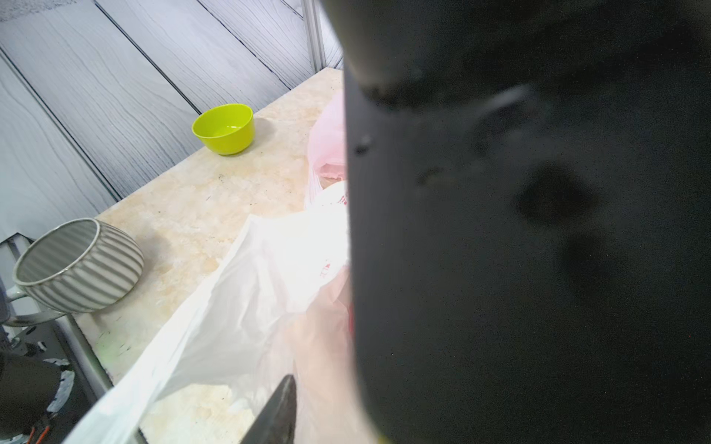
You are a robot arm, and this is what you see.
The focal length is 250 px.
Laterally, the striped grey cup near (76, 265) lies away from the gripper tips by 28.5 centimeters to the left.
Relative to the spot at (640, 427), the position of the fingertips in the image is higher.
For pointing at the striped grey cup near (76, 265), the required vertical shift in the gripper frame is down.
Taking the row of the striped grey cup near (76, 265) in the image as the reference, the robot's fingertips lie below it.
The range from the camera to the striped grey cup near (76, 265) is 25.7 centimeters.
